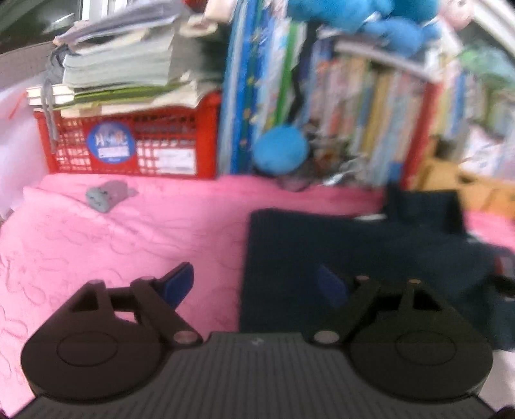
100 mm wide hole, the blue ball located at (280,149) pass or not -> yes
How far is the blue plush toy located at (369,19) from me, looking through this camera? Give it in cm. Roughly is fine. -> 27
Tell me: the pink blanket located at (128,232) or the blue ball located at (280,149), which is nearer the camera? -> pink blanket
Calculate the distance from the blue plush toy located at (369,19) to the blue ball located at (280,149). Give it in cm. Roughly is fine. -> 28
